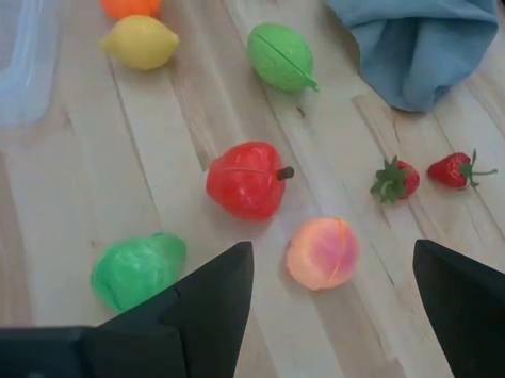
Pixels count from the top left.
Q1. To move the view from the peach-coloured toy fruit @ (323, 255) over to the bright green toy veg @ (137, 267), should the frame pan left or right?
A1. Left.

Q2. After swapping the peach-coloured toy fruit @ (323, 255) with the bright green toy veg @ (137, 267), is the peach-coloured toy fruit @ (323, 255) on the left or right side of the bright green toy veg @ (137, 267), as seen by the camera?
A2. Left.

